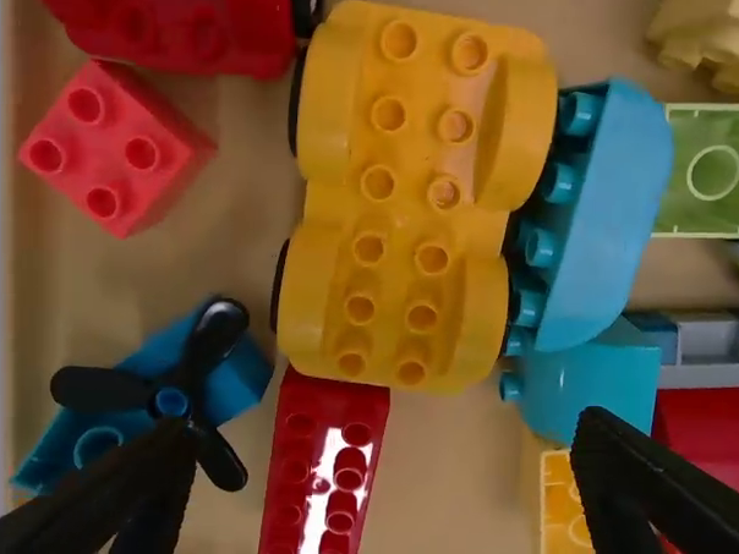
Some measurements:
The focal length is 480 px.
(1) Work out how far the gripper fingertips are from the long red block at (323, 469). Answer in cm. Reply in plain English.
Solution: 6 centimeters from the fingertips.
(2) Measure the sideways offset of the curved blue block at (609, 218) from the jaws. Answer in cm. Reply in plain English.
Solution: It comes to 5 centimeters right.
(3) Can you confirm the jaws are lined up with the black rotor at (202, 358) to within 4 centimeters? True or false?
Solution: false
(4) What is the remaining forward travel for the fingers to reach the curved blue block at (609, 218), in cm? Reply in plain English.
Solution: 3 centimeters along the approach axis.
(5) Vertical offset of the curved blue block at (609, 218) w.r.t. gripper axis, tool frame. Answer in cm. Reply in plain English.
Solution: Target offset 3 centimeters up.
